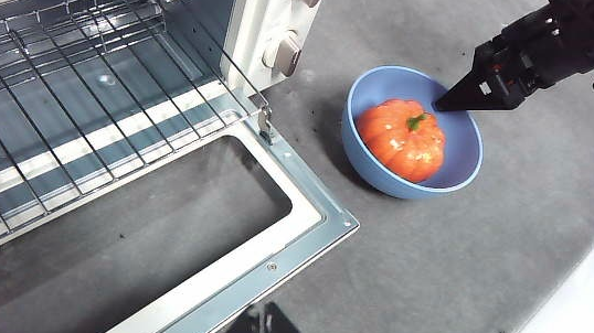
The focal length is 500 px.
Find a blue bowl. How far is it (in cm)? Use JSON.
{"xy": [382, 83], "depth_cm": 50.2}
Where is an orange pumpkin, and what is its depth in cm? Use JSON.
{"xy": [402, 135], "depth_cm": 45.7}
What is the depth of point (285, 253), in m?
0.377
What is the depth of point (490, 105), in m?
0.450
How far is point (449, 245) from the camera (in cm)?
46.3
